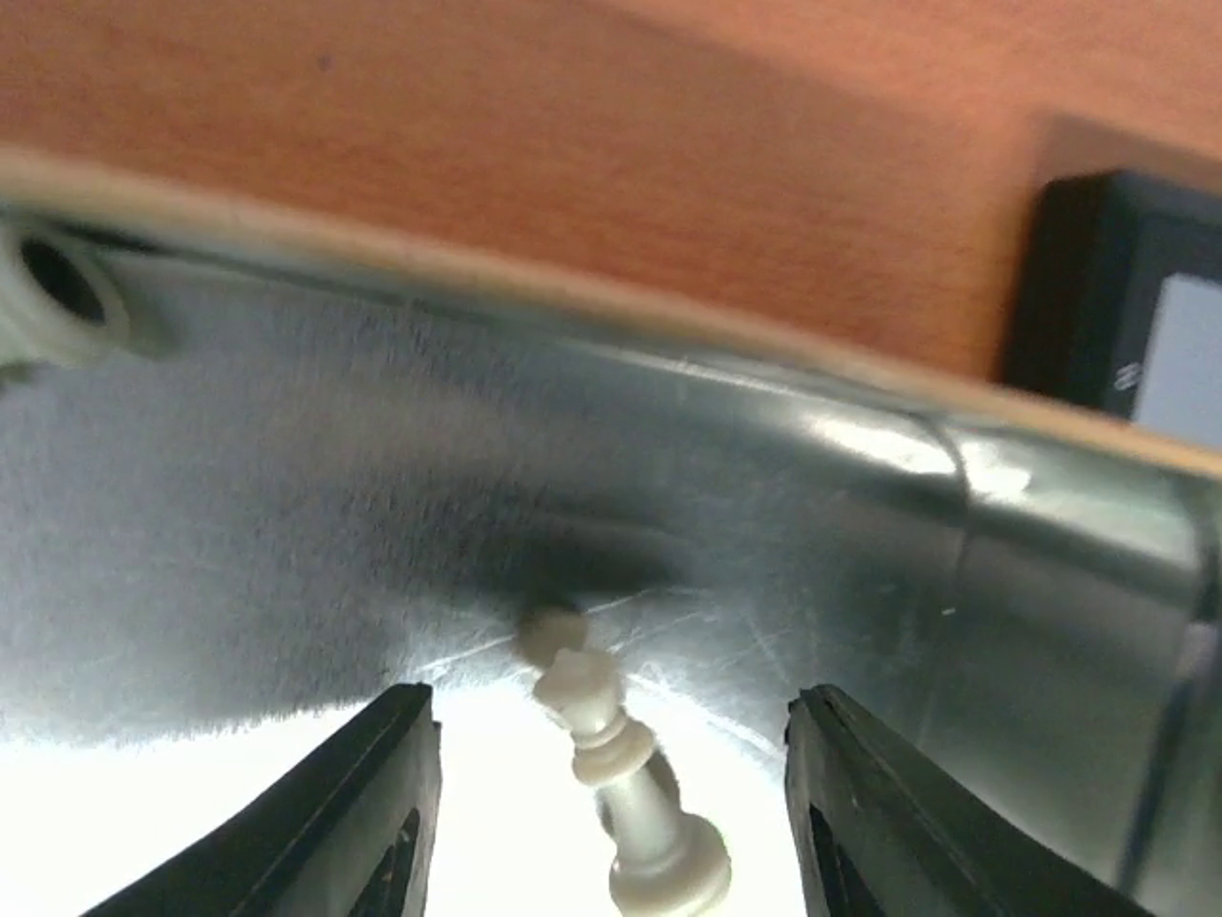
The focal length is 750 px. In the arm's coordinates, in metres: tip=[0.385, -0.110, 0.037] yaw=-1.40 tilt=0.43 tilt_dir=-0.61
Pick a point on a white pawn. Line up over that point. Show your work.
White pawn: at (673, 860)
Going straight down, the gripper lands at: (600, 712)
Offset right in the picture ≈ 0.010 m
Offset up in the picture ≈ -0.021 m
Picture right, in the arm's axes = (cos(yaw), sin(yaw)) = (cos(-1.40), sin(-1.40)) = (0.170, -0.985)
Picture up, in the arm's axes = (-sin(yaw), cos(yaw)) = (0.985, 0.170)
Move = offset right * picture right + offset up * picture up = 0.010 * (0.170, -0.985) + (-0.021) * (0.985, 0.170) = (-0.019, -0.013) m
Goal = tip + move = (0.385, -0.110) + (-0.019, -0.013) = (0.366, -0.123) m
Length of the move = sqrt((-0.019)^2 + (-0.013)^2) = 0.023 m
Lined up to begin with (within 0.02 m)? 0.023 >= 0.02, so no
